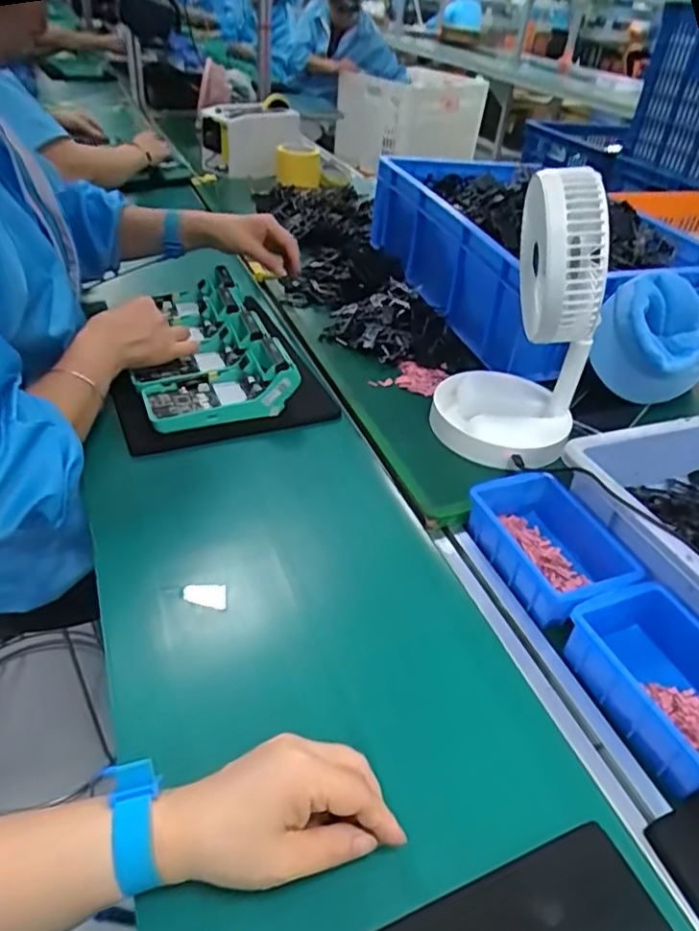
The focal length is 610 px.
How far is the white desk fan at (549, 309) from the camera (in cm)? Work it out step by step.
Edge pixels: (601, 176), (472, 462)
Actual span: about 32.4 cm
Span in pixels = sqrt((601 - 472)^2 + (462 - 176)^2) = 314 px
Depth = focal length * actual span / span in pixels = 610 * 32.4 / 314 = 62.9 cm
